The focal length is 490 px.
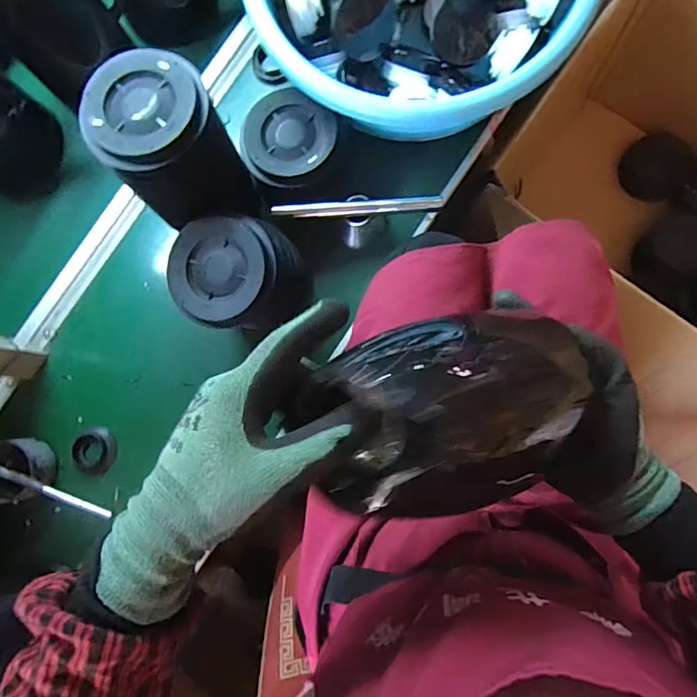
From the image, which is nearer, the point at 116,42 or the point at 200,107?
the point at 200,107

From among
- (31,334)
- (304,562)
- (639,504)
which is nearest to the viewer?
(639,504)

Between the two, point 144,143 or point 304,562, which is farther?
point 304,562

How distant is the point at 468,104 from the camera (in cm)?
57.2

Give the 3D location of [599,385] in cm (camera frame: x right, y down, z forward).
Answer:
(17.4, 2.6, 34.0)

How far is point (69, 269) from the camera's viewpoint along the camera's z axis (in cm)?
62.6

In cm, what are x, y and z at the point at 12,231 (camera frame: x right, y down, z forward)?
(-42.5, -14.7, 62.0)

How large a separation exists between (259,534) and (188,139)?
103.3cm

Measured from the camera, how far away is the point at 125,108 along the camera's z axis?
1.447ft

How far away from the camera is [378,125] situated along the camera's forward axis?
566 mm

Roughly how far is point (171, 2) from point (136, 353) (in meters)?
0.422

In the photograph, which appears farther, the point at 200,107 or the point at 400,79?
the point at 400,79

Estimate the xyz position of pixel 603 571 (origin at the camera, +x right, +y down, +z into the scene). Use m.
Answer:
(0.224, 0.196, 0.431)

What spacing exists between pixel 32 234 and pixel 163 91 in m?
0.314

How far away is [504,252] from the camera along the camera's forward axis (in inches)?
21.10

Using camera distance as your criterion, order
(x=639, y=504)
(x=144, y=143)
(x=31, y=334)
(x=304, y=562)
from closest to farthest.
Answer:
(x=639, y=504)
(x=144, y=143)
(x=304, y=562)
(x=31, y=334)

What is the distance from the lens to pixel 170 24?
59.1 cm

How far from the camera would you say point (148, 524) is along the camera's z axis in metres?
0.256

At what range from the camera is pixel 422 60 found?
0.583 metres

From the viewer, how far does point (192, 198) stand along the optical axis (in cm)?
54.9

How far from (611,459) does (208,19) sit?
0.677 meters

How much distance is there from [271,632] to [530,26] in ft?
2.594

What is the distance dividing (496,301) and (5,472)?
0.556 meters
